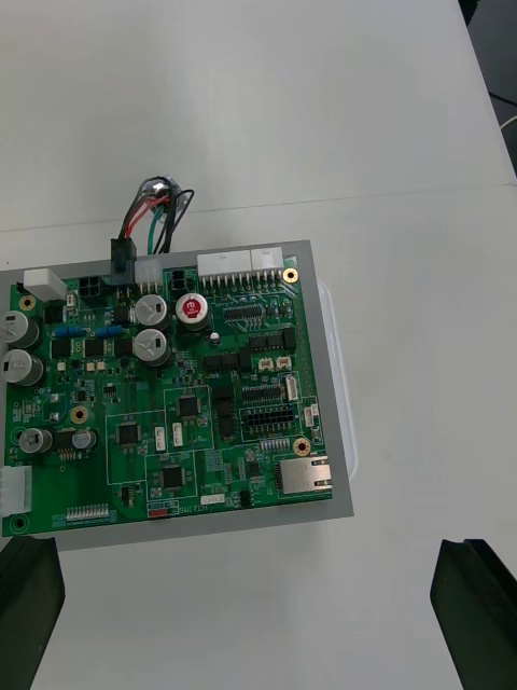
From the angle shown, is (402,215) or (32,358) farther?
(402,215)

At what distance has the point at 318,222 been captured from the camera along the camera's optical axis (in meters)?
0.423

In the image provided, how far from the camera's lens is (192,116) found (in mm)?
463

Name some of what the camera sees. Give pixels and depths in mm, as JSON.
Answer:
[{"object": "small black plug", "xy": [120, 262], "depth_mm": 241}]

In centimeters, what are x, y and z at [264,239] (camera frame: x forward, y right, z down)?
(41.7, 1.2, -10.5)

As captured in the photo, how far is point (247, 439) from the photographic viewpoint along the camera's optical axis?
0.757 ft

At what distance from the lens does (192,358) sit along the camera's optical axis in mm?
242

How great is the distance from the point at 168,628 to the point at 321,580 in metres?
0.126

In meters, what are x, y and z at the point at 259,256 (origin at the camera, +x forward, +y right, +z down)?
(0.247, 0.004, -0.052)

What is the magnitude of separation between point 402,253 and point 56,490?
0.357 metres

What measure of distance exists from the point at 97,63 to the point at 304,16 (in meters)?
0.255

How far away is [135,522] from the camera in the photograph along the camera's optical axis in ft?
0.722

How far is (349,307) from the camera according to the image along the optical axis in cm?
39.7

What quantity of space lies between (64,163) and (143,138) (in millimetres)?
88

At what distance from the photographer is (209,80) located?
479 millimetres

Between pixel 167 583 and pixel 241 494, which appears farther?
pixel 167 583

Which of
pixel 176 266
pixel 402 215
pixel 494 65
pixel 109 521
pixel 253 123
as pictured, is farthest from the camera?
pixel 494 65

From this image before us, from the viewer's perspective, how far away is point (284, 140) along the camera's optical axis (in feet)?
1.491
